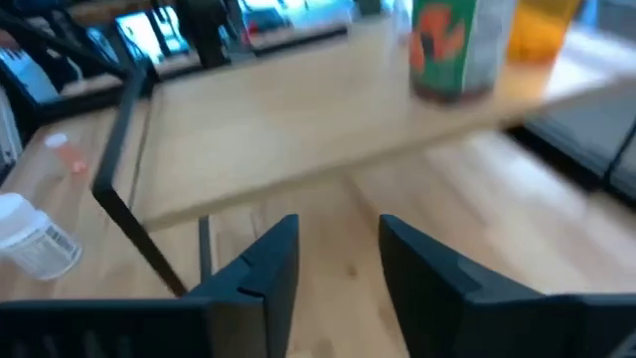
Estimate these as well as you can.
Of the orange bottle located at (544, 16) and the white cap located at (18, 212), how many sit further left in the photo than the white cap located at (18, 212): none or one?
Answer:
none
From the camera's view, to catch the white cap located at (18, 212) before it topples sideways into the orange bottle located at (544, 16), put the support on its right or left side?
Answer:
right
